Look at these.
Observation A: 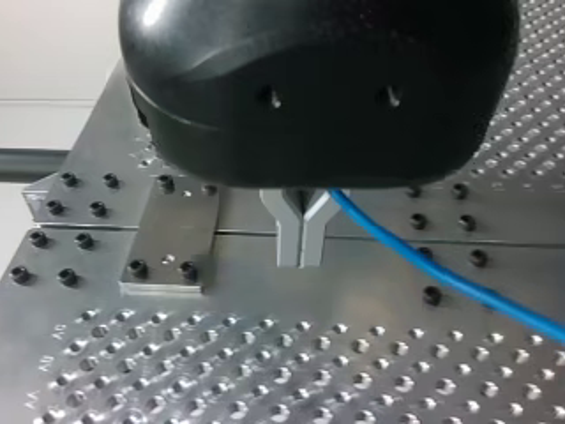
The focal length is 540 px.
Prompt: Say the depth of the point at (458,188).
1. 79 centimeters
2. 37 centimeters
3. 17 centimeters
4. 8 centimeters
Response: 2

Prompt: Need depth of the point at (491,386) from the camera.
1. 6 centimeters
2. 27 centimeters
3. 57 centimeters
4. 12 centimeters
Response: 2

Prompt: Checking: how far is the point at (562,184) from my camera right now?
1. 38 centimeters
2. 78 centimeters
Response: 1

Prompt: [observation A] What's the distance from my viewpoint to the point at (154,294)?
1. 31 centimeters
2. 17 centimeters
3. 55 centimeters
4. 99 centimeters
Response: 1

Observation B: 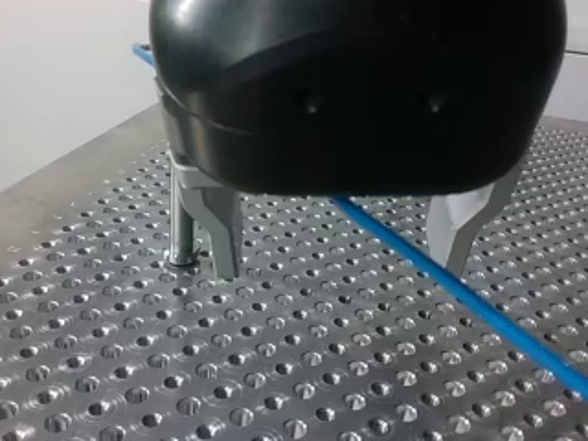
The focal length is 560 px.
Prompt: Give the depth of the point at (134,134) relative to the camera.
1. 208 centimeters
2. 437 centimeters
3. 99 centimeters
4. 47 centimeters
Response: 4

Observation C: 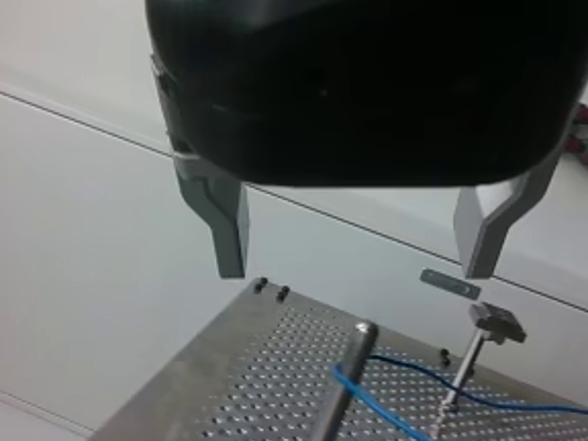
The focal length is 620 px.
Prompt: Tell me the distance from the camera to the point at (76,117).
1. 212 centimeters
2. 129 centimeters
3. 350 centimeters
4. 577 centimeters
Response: 2

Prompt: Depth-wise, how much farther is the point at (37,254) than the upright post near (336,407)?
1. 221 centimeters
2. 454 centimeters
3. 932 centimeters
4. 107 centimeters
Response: 4

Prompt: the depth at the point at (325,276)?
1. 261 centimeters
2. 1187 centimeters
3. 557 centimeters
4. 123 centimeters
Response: 4

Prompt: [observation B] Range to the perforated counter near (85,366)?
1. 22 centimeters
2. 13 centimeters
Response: 1

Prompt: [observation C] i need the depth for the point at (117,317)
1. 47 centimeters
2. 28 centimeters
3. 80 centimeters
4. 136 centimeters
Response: 4

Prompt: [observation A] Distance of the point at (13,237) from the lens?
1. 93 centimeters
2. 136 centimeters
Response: 2

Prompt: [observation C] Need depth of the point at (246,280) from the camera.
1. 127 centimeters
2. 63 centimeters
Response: 1

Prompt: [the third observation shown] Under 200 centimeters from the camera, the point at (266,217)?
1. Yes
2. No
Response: 1

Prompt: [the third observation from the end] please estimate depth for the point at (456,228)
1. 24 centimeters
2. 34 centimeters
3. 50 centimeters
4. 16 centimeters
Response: 2

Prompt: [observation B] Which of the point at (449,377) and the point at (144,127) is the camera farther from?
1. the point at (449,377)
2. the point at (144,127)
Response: 2

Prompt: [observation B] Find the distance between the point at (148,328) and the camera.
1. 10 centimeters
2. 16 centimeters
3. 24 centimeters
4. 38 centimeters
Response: 3

